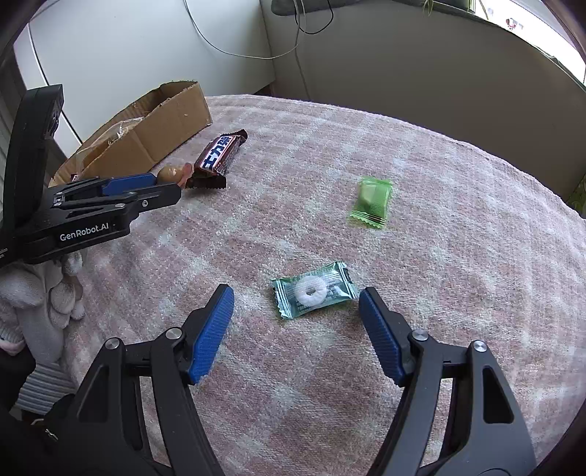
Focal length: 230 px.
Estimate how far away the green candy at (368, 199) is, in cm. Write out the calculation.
Actual size ~ 2.3 cm
Edges: (357, 197), (388, 205)
Size in the image = sqrt((388 - 357)**2 + (205 - 197)**2) = 32 px
Distance = focal length * actual size / size in the image = 230 * 2.3 / 32 = 16.5 cm
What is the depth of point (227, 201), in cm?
17.9
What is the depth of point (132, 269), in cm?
15.1
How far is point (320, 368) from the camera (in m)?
0.10
